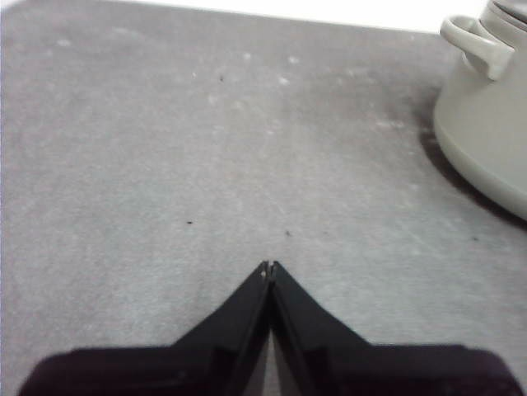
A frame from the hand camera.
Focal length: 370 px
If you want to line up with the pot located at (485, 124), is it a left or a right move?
It's right for the pot located at (485, 124).

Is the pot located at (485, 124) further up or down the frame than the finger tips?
The pot located at (485, 124) is further up in the frame.

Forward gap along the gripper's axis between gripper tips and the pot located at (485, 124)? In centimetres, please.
It's 18.2cm.

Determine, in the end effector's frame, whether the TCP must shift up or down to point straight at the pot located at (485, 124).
It's up.

